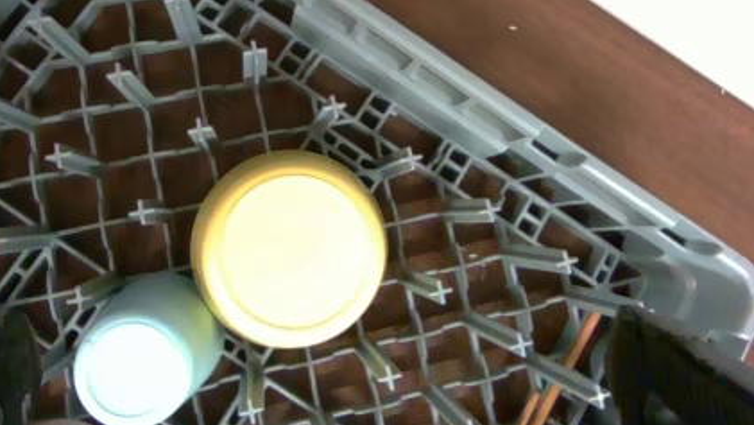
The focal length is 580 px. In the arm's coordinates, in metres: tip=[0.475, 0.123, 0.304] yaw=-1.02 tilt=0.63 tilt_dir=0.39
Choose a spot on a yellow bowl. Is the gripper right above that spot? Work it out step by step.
Yellow bowl: pixel (287, 239)
Spot straight below the gripper: (274, 266)
Error right in the picture ~ 0.008 m
Error up in the picture ~ 0.014 m
Picture right, in the arm's axes = (cos(yaw), sin(yaw)) = (cos(-1.02), sin(-1.02)) = (0.523, -0.852)
Picture up, in the arm's axes = (-sin(yaw), cos(yaw)) = (0.852, 0.523)
Move = error right * picture right + error up * picture up = 0.008 * (0.523, -0.852) + 0.014 * (0.852, 0.523) = (0.016, 0.001) m
Target = tip + move = (0.475, 0.123) + (0.016, 0.001) = (0.491, 0.124) m
Length of the move = sqrt(0.016**2 + 0.001**2) = 0.016 m
Lined up (within 0.02 m)? 0.016 < 0.02, so yes
